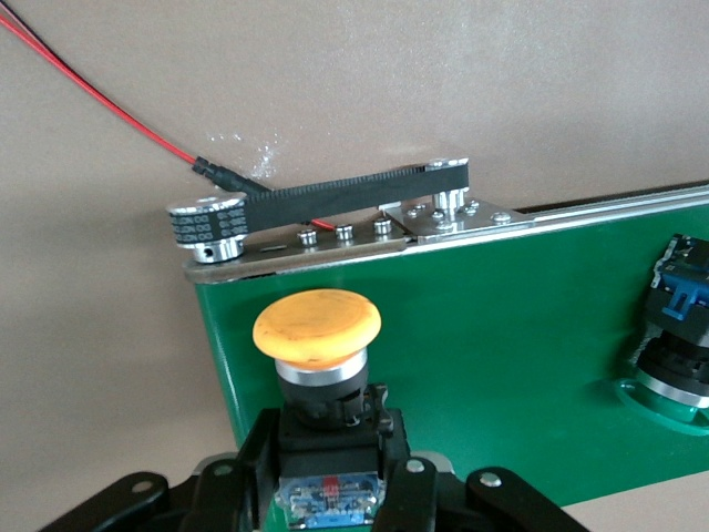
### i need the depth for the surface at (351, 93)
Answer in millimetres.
204 mm

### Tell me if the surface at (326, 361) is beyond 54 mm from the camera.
yep

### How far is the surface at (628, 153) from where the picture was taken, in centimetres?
24.0 cm

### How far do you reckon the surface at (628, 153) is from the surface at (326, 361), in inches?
8.7 in

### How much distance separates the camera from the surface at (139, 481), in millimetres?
107 mm

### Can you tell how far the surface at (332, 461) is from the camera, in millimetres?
132 mm

